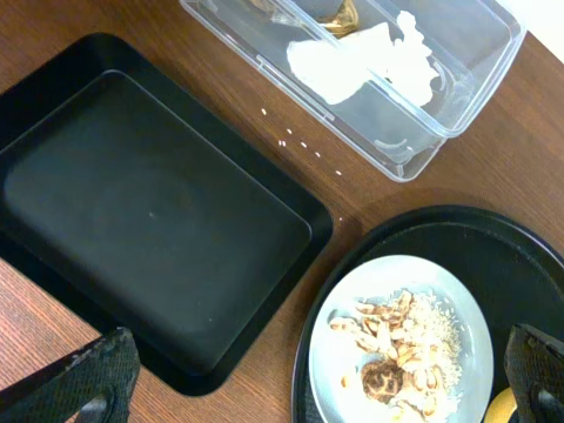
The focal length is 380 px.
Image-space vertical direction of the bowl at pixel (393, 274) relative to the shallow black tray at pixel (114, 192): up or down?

Down

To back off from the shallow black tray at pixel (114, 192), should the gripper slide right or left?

Right

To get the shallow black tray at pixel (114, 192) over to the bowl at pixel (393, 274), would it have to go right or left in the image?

Right

